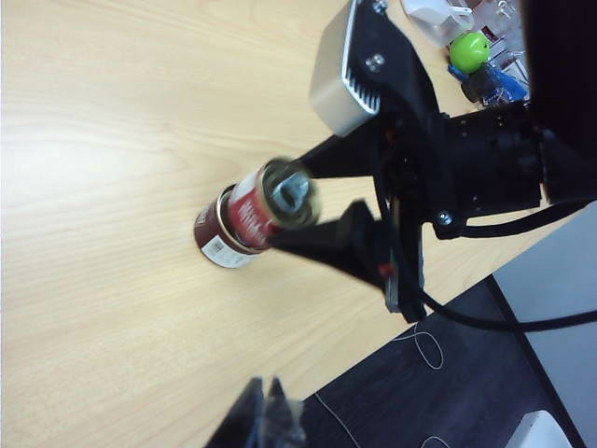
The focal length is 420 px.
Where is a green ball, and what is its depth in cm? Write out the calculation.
Location: (468, 52)
Endpoints: (458, 37), (480, 66)
Size in pixels = sqrt((480 - 458)^2 + (66 - 37)^2) = 36 px
Physical size: about 8.3 cm
Depth = focal length * physical size / size in pixels = 420 * 8.3 / 36 = 96.8 cm
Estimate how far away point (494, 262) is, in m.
0.658
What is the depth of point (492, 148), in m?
0.214
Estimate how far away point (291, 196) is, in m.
0.274
